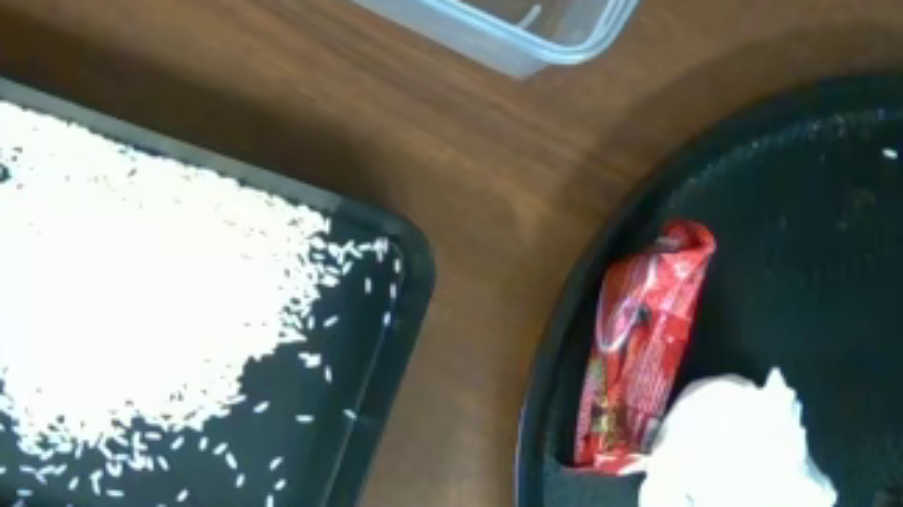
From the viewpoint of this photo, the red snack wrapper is 374 mm away.
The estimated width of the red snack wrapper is 36 mm.
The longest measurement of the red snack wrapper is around 109 mm.
